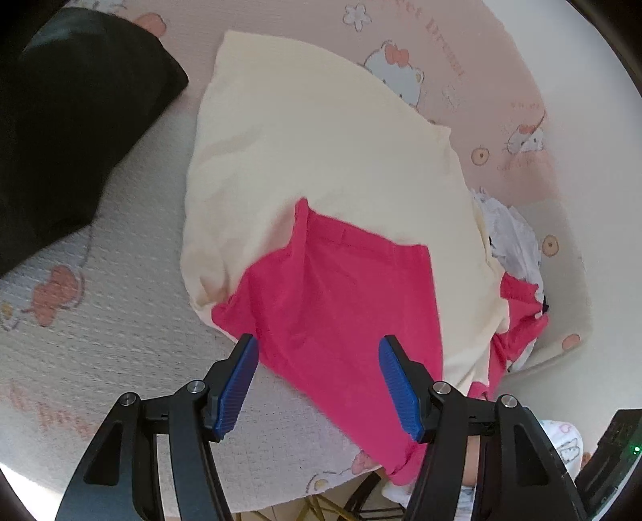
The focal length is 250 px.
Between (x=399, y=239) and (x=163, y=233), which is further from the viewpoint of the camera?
(x=399, y=239)

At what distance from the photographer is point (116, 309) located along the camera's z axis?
126mm

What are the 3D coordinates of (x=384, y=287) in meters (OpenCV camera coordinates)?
(0.065, 0.018, 0.240)

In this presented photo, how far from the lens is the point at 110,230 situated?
0.444ft

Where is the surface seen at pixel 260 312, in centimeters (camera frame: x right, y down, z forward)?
(-4.2, 3.1, 17.2)

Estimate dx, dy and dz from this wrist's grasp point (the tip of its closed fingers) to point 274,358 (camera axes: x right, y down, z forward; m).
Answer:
(-0.033, 0.030, 0.040)

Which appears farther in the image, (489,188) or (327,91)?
(489,188)

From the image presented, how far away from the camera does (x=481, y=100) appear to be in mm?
389

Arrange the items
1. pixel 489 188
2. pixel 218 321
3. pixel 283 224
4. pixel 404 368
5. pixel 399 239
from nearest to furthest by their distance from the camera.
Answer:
pixel 404 368, pixel 218 321, pixel 283 224, pixel 399 239, pixel 489 188

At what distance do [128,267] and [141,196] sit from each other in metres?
0.060

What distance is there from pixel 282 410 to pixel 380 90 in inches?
19.62

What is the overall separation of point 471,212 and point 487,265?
12.8cm

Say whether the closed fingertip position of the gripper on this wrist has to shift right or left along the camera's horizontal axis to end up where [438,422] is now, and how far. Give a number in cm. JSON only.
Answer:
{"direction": "right", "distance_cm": 3.7}

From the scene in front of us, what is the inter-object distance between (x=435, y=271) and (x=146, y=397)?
1.162 feet

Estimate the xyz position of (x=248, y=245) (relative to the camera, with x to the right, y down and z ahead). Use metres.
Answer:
(-0.056, -0.020, 0.191)

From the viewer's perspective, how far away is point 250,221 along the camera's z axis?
19.9 centimetres

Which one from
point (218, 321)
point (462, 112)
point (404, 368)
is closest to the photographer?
point (404, 368)

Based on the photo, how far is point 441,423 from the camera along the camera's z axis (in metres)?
0.056

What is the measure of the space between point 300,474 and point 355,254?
207mm

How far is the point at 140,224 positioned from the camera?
5.93 inches

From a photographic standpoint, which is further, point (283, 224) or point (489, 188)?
point (489, 188)

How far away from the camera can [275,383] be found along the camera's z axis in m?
0.172

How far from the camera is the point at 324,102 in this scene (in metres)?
0.290

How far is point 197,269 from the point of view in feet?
0.538

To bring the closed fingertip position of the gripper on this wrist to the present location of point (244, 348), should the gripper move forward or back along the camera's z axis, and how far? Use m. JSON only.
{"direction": "back", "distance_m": 0.032}

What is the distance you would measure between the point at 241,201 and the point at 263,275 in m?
0.071

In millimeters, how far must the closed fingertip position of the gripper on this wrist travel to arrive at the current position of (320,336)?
63
